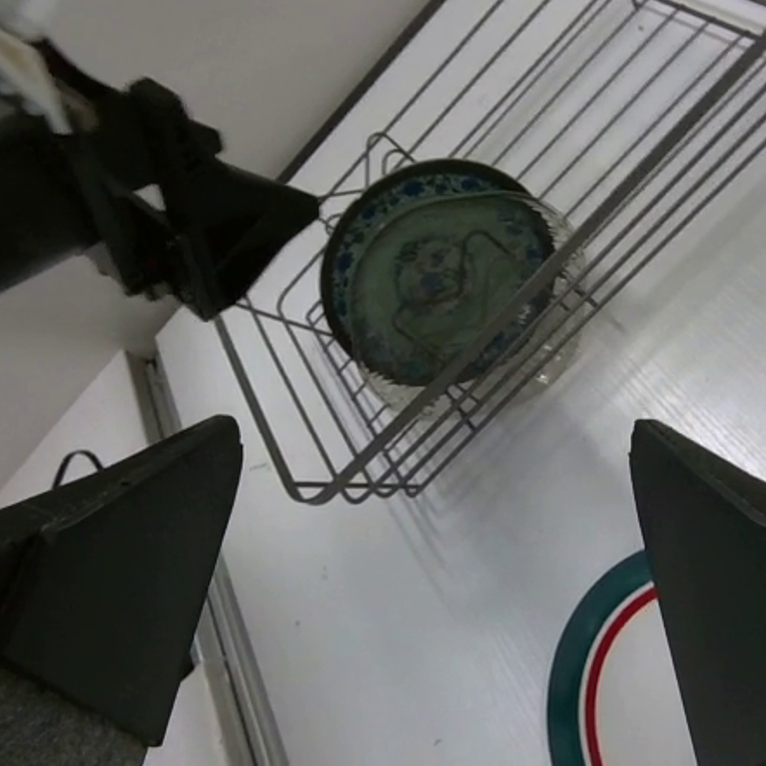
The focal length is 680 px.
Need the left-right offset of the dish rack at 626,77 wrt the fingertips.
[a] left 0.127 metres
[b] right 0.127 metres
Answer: b
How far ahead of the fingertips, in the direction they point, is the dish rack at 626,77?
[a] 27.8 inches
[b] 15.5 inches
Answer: b
